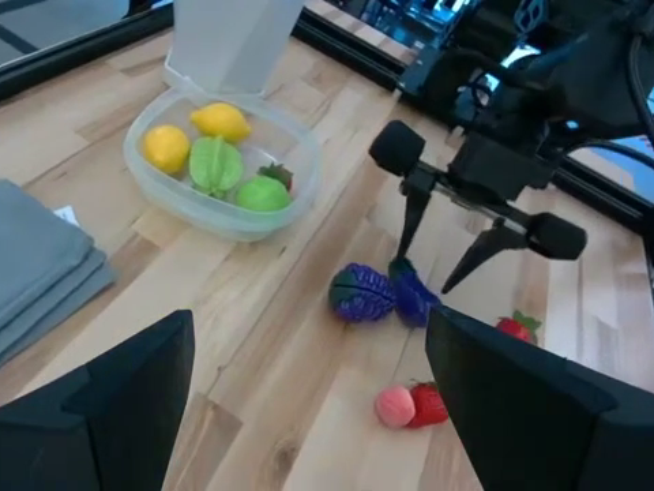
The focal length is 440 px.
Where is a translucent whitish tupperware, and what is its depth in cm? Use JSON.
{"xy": [277, 147], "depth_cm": 51.1}
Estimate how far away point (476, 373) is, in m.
0.08
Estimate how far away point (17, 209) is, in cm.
34.4
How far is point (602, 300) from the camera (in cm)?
53.3
